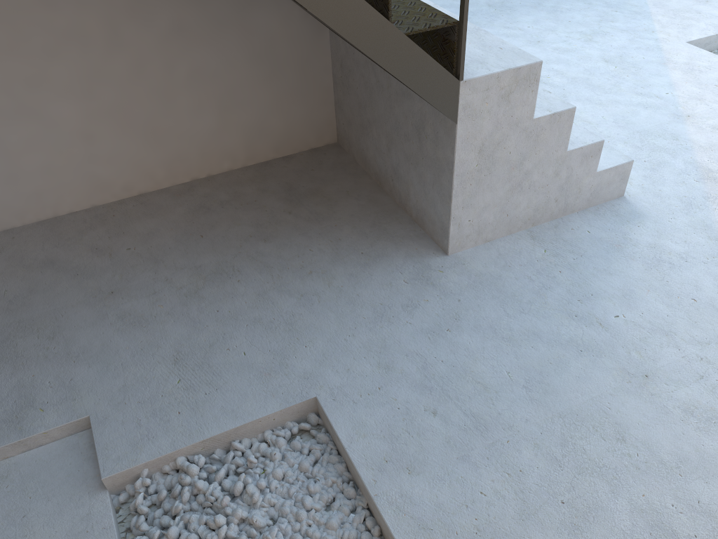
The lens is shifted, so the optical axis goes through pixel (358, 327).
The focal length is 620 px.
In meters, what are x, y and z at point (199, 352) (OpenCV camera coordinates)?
(-0.58, 0.09, 2.24)

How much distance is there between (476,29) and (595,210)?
3.10 feet

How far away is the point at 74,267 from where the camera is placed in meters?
2.64

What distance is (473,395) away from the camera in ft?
6.70

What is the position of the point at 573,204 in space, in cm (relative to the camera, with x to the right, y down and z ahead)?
(94, -54, 273)

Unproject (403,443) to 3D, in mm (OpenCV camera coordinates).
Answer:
(138, 358, 1916)

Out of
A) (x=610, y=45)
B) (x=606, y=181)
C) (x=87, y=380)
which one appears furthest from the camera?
(x=610, y=45)

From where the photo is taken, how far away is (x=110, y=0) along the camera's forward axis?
2487 millimetres

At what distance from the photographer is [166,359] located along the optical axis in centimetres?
222

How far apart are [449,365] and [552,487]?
0.54 m

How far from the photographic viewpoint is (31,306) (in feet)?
8.11

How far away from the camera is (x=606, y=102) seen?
353 cm

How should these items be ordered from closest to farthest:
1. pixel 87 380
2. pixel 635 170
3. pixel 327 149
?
1. pixel 87 380
2. pixel 635 170
3. pixel 327 149

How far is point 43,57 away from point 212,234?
96 cm

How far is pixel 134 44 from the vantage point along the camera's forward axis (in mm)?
2624

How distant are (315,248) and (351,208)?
336 millimetres

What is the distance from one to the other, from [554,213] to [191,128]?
5.70 feet

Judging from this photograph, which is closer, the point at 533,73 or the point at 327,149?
the point at 533,73

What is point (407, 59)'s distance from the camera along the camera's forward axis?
1.94m

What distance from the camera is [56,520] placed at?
1846 millimetres

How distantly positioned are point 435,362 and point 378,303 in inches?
14.6

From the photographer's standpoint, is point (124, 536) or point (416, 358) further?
point (416, 358)

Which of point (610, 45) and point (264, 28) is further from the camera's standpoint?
point (610, 45)
